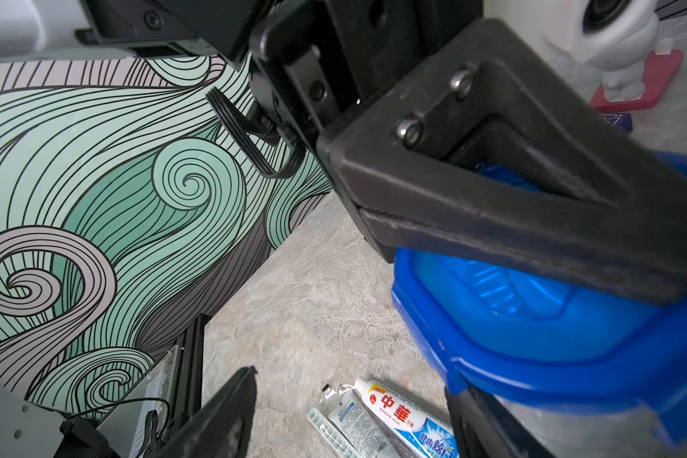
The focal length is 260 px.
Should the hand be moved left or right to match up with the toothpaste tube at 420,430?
right

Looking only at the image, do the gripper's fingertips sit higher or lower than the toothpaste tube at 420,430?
higher

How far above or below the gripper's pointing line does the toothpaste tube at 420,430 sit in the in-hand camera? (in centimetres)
11.1cm down

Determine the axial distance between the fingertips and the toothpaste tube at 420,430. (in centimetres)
4.4cm

